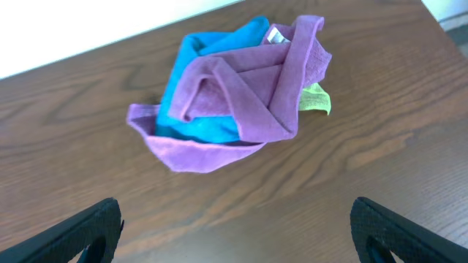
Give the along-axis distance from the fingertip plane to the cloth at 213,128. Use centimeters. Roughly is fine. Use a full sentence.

In the pointing direction, the distance still to close between the jaws and the cloth at 213,128 is 22 cm.

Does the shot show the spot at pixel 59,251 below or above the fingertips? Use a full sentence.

The spot at pixel 59,251 appears below the fingertips in the shot.

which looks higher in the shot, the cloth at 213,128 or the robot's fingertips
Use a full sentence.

In the shot, the cloth at 213,128 appears higher than the robot's fingertips.

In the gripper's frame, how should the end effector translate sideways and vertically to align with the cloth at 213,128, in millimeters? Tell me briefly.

Shift 25 mm to the left and 59 mm down.

